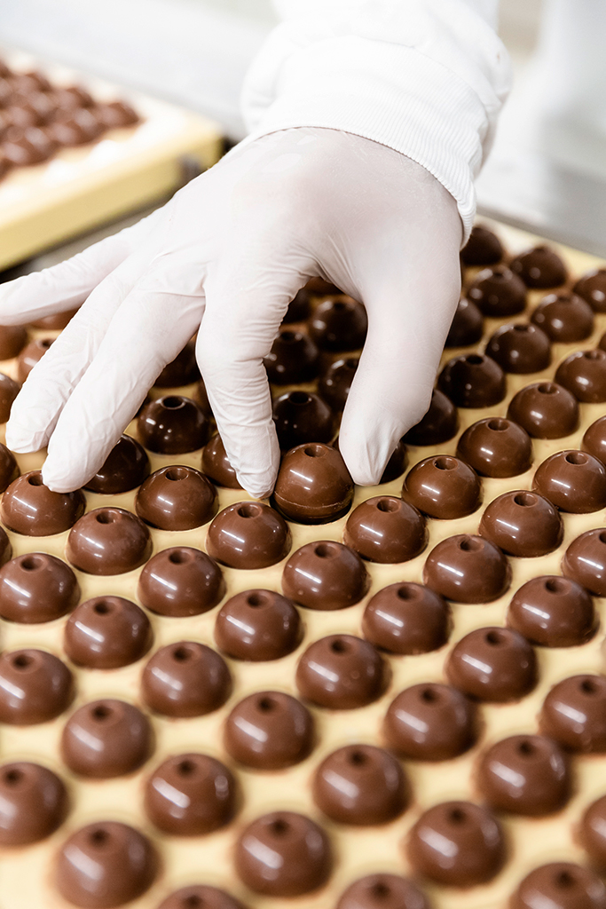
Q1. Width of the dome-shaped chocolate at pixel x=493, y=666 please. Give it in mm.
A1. 26

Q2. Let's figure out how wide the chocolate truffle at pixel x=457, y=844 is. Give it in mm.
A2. 26

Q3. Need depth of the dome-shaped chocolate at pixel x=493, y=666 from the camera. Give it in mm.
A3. 392

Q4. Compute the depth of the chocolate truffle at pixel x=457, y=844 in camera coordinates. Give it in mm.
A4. 351

